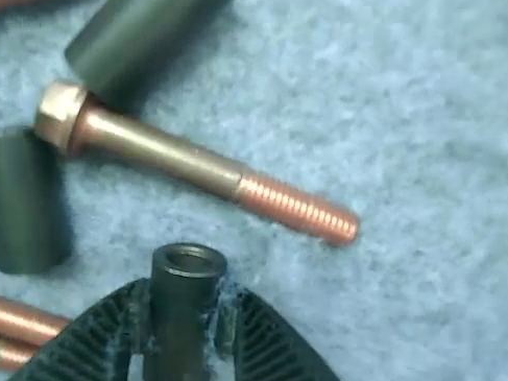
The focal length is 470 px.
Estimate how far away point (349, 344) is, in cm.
12.1
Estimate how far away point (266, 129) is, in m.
0.11
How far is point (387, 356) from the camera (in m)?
0.12
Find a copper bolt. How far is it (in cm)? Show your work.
Position in the image: (70, 120)
Edge pixels: (39, 105), (338, 244)
Apparent size = √((338 - 39)² + (244 - 105)²) = 330 px
Real size ≈ 7.2 cm
Distance from the camera = focal length · real size / apparent size = 470 · 7.2 / 330 = 10.3 cm
